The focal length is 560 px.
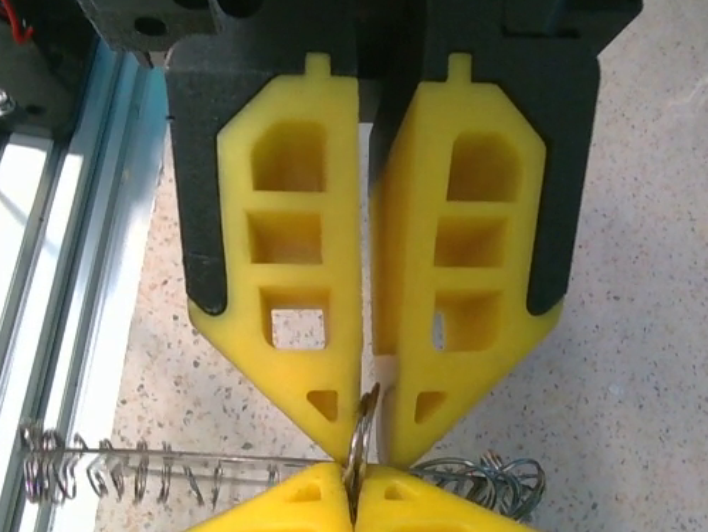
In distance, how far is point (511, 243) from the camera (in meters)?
0.086

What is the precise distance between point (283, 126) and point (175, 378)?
21.6 centimetres

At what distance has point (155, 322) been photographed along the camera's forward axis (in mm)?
276

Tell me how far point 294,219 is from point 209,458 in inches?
8.13

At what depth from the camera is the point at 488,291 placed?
0.288 ft

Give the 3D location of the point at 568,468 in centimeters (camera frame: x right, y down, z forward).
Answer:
(11.9, 11.3, 30.5)

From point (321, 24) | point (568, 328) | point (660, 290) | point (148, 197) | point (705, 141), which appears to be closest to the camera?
point (321, 24)

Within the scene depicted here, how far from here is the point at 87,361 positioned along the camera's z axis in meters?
0.262

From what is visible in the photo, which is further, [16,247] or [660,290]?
[660,290]

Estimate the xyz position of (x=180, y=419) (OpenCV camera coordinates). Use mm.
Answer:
(-82, 73, 260)

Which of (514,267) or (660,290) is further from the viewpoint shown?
(660,290)

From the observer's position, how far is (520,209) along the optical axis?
3.34 inches

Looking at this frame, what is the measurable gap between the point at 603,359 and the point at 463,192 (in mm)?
292

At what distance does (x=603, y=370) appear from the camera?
34.0 cm

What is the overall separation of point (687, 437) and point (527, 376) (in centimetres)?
11.2

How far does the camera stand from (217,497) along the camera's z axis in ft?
0.819

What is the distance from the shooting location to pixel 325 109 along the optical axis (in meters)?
0.079

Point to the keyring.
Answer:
[162, 474]
